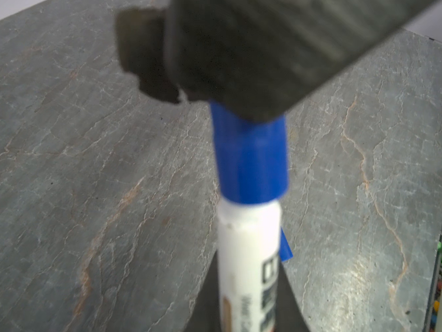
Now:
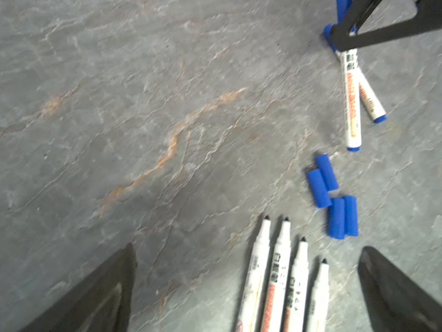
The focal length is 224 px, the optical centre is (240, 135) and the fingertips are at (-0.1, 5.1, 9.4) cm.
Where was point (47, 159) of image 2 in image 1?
out of view
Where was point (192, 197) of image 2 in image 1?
[123, 324]
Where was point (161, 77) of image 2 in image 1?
[53, 219]
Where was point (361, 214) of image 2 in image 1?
[292, 230]
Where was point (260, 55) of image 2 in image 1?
[147, 138]
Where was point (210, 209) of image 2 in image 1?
[145, 325]
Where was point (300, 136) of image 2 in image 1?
[210, 192]
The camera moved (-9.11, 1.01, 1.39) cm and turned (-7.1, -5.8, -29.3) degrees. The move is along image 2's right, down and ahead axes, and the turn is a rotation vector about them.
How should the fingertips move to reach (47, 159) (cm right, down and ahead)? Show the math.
Match in image 1: out of view, so can't triangulate
Depth by eye ~ 18.8 cm
Right of the camera ~ -16.4 cm
Down from the camera ~ 1.8 cm
Offset = (right, down, depth) - fingertips = (-16.4, 1.8, 18.8) - (-0.1, 5.1, 9.4) = (-16.3, -3.3, 9.4) cm
Between the fingers? no
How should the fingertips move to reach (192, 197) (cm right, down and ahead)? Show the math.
Match in image 1: (123, 324)
Lens distortion: small
With the camera's turn undone = (123, 324) rotated by (7.1, 5.8, 29.3) degrees = (97, 209)
Shift in x = 97 - 192 = -95 px
Pixels from centre = 97 - 240 = -143 px
Depth = (focal length * move right - pixels from centre * move ahead) / shift = (224 * (-9.11) - (-143) * 1.39) / (-95) = (-2040.64 - (-198.77)) / (-95) = -1841.87 / (-95) = 19.4 cm
Right of the camera ~ -4.2 cm
Down from the camera ~ 5.0 cm
Offset = (right, down, depth) - fingertips = (-4.2, 5.0, 19.4) - (-0.1, 5.1, 9.4) = (-4.1, -0.1, 10.0) cm
Between the fingers? no
